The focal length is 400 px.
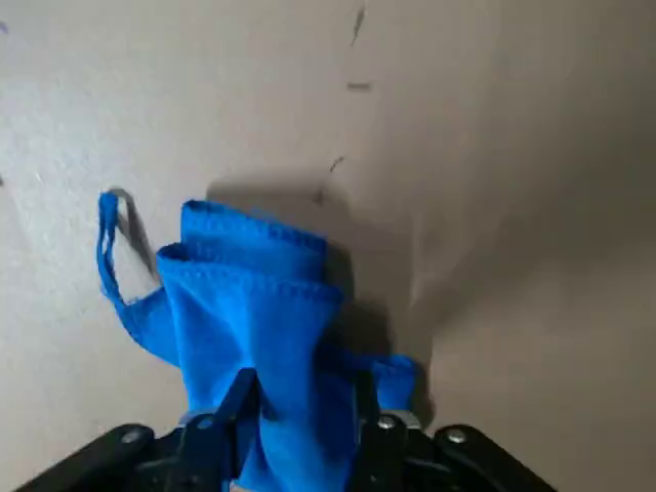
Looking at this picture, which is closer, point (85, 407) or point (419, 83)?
point (419, 83)

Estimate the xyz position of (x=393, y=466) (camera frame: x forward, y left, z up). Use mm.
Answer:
(82, -13, -45)

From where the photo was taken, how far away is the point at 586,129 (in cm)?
13.8

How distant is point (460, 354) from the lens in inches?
7.06

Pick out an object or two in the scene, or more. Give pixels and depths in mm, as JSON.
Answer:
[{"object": "bunched blue cloth", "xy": [277, 337], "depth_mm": 135}]

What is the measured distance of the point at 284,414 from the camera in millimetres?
146

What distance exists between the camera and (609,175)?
14.4 centimetres

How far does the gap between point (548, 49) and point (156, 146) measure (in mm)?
139

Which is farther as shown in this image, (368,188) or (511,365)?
(511,365)

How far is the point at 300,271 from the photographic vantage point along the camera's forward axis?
0.446ft

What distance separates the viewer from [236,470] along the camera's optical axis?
117 mm

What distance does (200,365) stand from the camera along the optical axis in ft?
0.50

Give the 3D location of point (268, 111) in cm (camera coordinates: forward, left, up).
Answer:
(13.9, 2.2, 4.8)

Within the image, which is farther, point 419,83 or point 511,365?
point 511,365

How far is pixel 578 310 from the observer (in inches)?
6.60

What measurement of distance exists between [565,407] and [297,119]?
182mm

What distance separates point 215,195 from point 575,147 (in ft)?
0.43

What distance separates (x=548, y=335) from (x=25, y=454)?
0.28 meters
